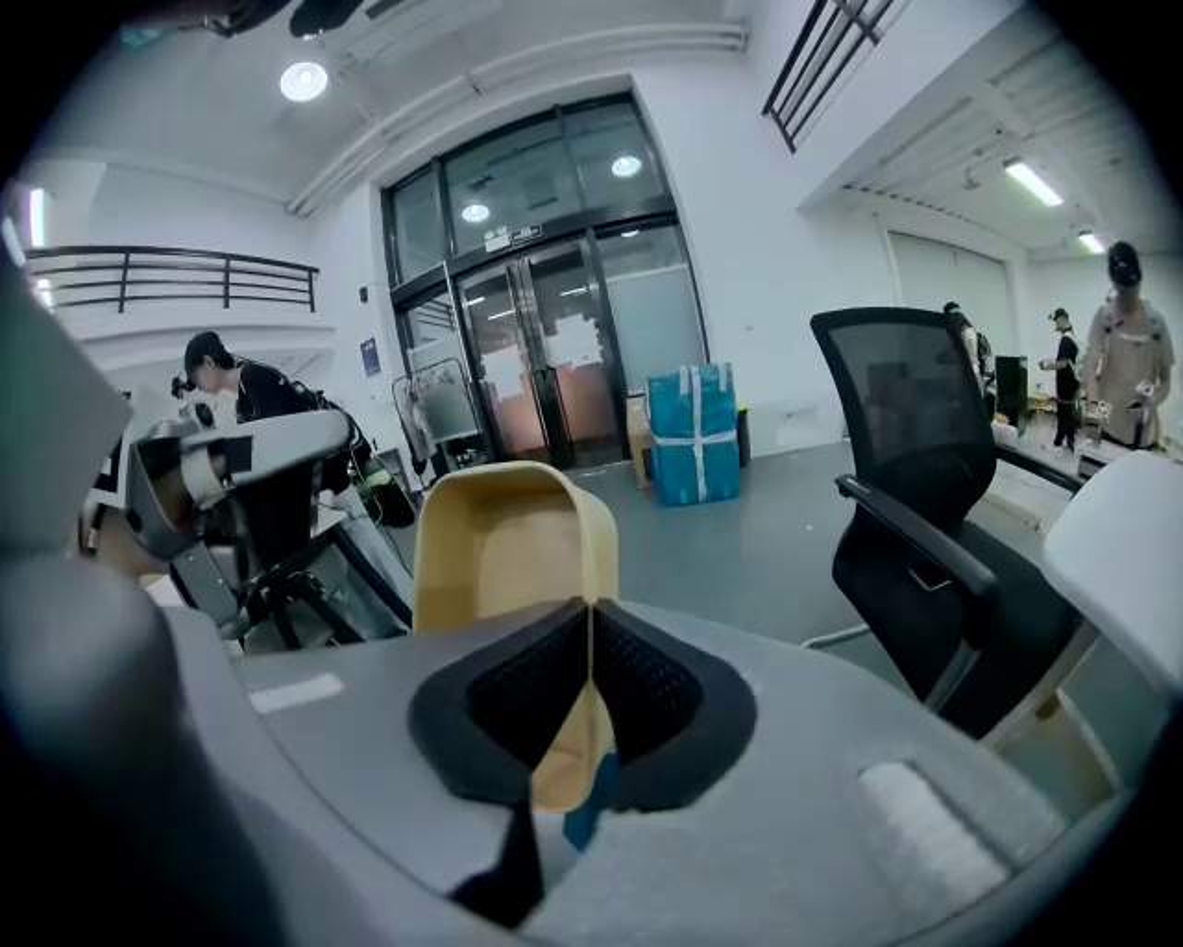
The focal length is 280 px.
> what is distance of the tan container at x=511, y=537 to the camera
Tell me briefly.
Close to 14.9 cm.
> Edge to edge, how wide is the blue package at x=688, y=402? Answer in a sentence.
My estimate is 48.3 cm.
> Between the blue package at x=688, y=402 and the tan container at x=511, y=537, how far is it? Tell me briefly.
Straight line: 158.4 cm.
